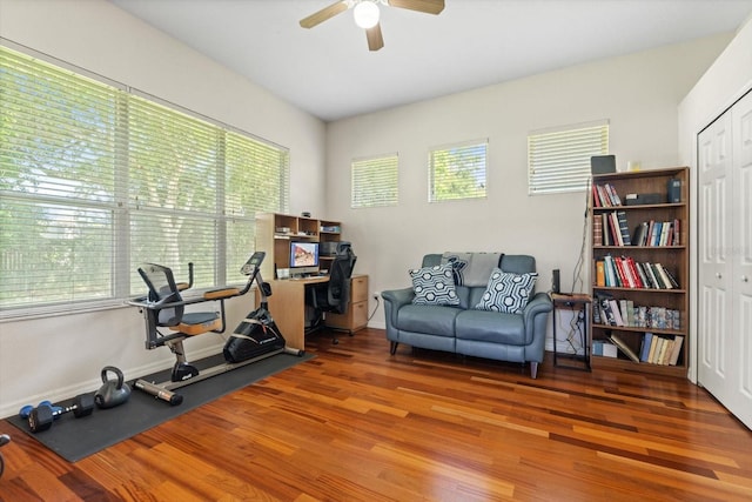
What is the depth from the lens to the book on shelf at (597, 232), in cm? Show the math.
Edge pixels: (597, 214), (598, 246)
Real size across the view ~ 29.2 cm
Size in pixels = sqrt((598 - 597)**2 + (246 - 214)**2) = 32 px
Focal length ~ 330 px
Depth = focal length * real size / size in pixels = 330 * 29.2 / 32 = 301.1 cm
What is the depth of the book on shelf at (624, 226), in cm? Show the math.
Edge pixels: (620, 211), (628, 245)
Real size across the view ~ 31.2 cm
Size in pixels = sqrt((628 - 620)**2 + (245 - 211)**2) = 35 px
Depth = focal length * real size / size in pixels = 330 * 31.2 / 35 = 294.2 cm
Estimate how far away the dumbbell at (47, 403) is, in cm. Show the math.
Edge pixels: (18, 413), (61, 408)
Real size across the view ~ 26.6 cm
Size in pixels = sqrt((61 - 18)**2 + (413 - 408)**2) = 43 px
Depth = focal length * real size / size in pixels = 330 * 26.6 / 43 = 204.1 cm
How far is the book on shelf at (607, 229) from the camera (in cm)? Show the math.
Edge pixels: (604, 212), (608, 246)
Real size across the view ~ 30.6 cm
Size in pixels = sqrt((608 - 604)**2 + (246 - 212)**2) = 34 px
Depth = focal length * real size / size in pixels = 330 * 30.6 / 34 = 297.0 cm
